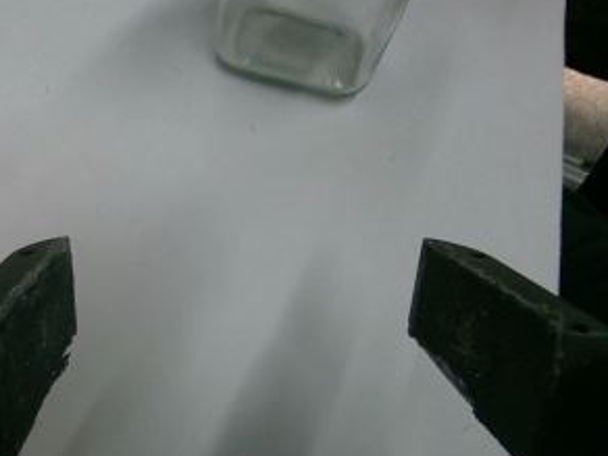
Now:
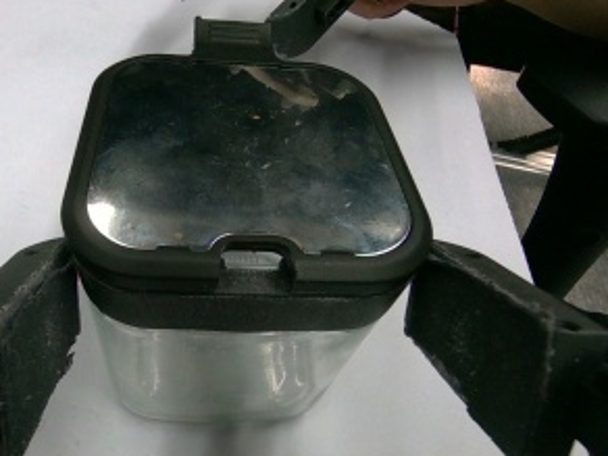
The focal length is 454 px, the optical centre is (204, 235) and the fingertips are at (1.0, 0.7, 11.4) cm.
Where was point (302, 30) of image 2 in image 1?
out of view
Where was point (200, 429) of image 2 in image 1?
[269, 88]
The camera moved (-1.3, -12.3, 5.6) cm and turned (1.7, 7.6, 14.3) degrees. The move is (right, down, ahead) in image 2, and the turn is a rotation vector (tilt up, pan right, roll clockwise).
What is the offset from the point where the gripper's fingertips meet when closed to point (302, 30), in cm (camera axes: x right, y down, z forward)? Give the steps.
Same point in image 1: out of view, so can't triangulate
Depth by eye ≈ 24.3 cm
Right of the camera = (x − centre x) × depth ÷ focal length = (302 − 204) × 24.3 ÷ 454 = 5.2 cm
Down from the camera = (y − centre y) × depth ÷ focal length = (30 − 235) × 24.3 ÷ 454 = -11.0 cm
Offset = (right, down, depth) − fingertips = (5.2, -11.0, 24.3) − (1.0, 0.7, 11.4) = (4.2, -11.7, 12.9) cm
If I closed now, would that point be between the fingertips? no
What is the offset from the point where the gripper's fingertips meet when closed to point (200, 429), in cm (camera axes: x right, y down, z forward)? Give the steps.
Same point in image 1: (269, 88)
Lens distortion: small
Corrected for the turn = (269, 88) rotated by (-1.7, -7.6, -14.3) degrees = (173, 99)
Shift in y = 99 − 429 = -330 px
Pixels from centre = 99 − 235 = -136 px
Depth = (focal length × move down − pixels from centre × move ahead) ÷ shift = (454 × (-12.3) − (-136) × 5.6) ÷ (-330) = (-5584.2 − (-761.6)) ÷ (-330) = -4822.6 ÷ (-330) = 14.6 cm
Right of the camera = (x − centre x) × depth ÷ focal length = (200 − 204) × 14.6 ÷ 454 = -0.1 cm
Down from the camera = (y − centre y) × depth ÷ focal length = (429 − 235) × 14.6 ÷ 454 = 6.2 cm
Offset = (right, down, depth) − fingertips = (-0.1, 6.2, 14.6) − (1.0, 0.7, 11.4) = (-1.1, 5.5, 3.2) cm
If I closed now, would that point be between the fingertips? no
